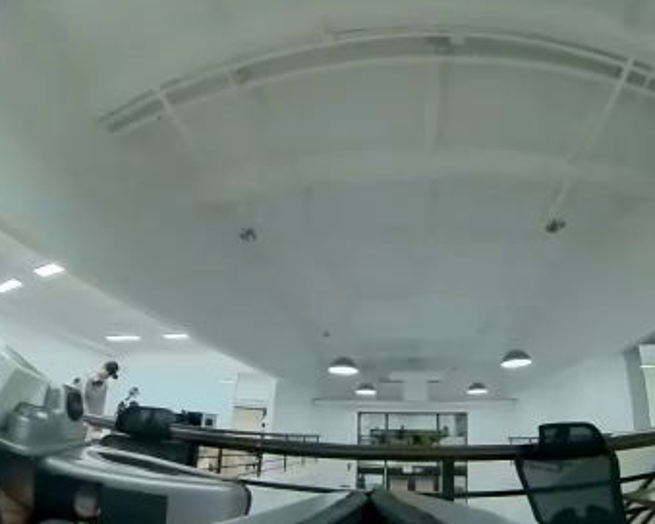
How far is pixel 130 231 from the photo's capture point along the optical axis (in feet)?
11.409

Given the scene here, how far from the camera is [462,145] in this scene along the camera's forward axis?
8.559 feet

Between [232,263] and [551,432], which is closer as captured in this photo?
[551,432]

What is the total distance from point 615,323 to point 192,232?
5.738 metres

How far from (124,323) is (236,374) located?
9.107 ft

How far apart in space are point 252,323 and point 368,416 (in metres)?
3.390

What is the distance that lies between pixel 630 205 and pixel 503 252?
173.0cm

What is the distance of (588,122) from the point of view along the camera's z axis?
2019mm

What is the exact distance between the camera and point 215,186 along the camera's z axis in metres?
3.337

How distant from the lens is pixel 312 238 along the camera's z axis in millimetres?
3897

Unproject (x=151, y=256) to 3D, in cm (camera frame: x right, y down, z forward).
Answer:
(-228.9, -16.4, 370.7)

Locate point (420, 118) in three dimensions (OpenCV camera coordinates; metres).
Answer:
(0.765, -1.290, 2.498)

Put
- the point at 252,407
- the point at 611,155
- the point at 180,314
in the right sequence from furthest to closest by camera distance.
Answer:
the point at 252,407, the point at 180,314, the point at 611,155

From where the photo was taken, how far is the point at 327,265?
428.4 centimetres

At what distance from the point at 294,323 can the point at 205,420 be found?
2.403 meters

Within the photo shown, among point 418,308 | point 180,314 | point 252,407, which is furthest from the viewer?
point 252,407

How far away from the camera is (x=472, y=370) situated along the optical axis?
6099 millimetres

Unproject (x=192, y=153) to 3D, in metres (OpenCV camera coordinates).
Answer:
(-1.381, -1.143, 3.004)

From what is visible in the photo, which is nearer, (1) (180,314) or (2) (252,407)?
(1) (180,314)

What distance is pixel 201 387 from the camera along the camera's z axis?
577.0 centimetres

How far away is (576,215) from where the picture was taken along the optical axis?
2819 mm

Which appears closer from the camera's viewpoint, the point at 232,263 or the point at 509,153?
the point at 509,153

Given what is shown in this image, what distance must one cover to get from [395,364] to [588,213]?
514.4 centimetres
